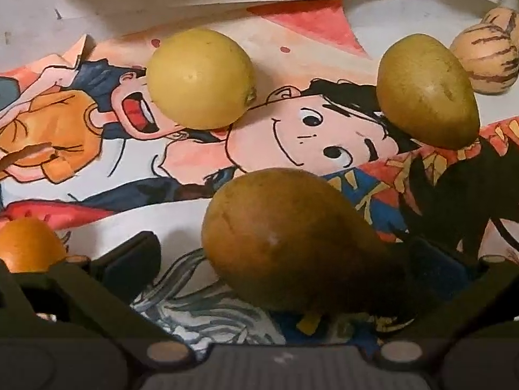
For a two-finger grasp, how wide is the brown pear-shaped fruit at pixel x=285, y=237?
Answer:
6.9 cm
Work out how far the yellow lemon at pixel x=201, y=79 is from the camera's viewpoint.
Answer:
19.9 cm
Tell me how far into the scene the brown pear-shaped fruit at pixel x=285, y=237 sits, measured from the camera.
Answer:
12.6 cm
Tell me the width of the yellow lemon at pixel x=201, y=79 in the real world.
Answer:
5.9 cm
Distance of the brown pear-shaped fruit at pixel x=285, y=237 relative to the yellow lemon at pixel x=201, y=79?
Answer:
10.4 cm
